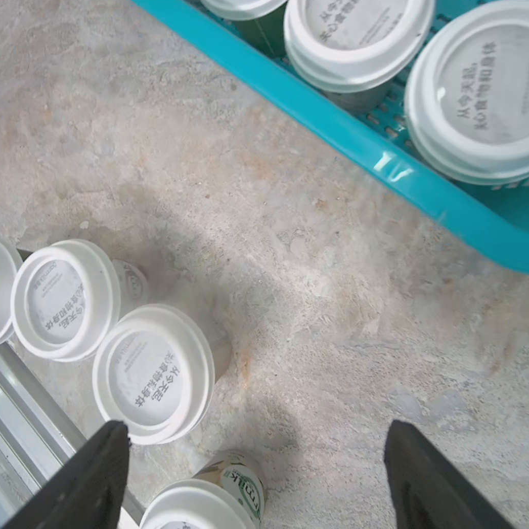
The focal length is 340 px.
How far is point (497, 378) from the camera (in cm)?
21.0
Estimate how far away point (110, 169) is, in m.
0.302
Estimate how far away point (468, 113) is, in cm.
15.7
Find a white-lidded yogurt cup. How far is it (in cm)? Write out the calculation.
Pixel: (164, 357)
Opposite edges: (99, 347), (210, 400)
Size in pixels = √((210 − 99)² + (400 − 347)²) = 123 px
Actual size ≈ 7.1 cm
Distance = focal length × actual size ÷ size in pixels = 340 × 7.1 ÷ 123 = 19.6 cm
